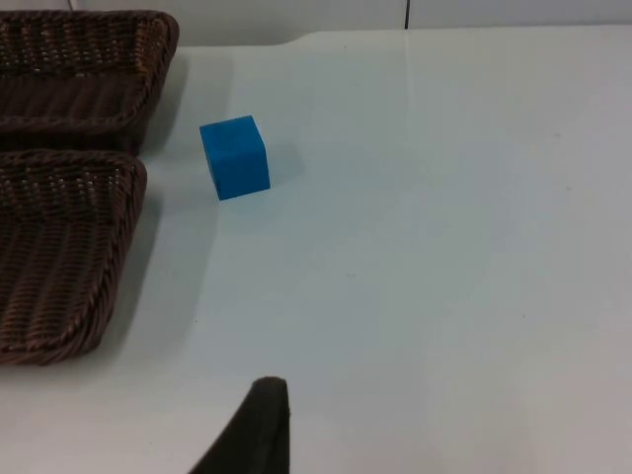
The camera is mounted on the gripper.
[request] Width of the blue cube at 233,143 please. Answer in inches.
[reply] Approximately 2.0 inches.
